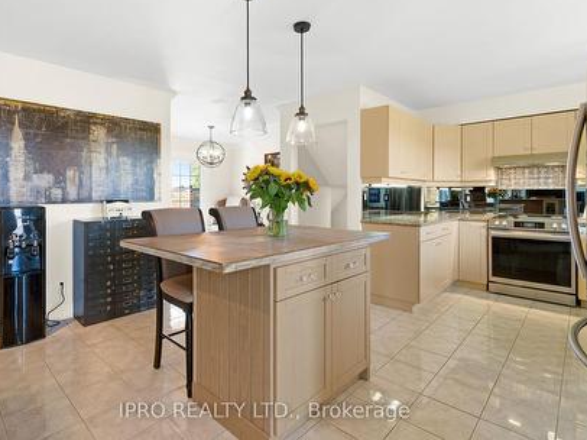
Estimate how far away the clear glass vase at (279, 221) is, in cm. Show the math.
Edges: (274, 210), (274, 236)
True size ~ 16.5 cm
Size in the image = 236 - 210 = 26 px
Focal length ~ 330 px
Depth = focal length * true size / size in the image = 330 * 16.5 / 26 = 209.4 cm
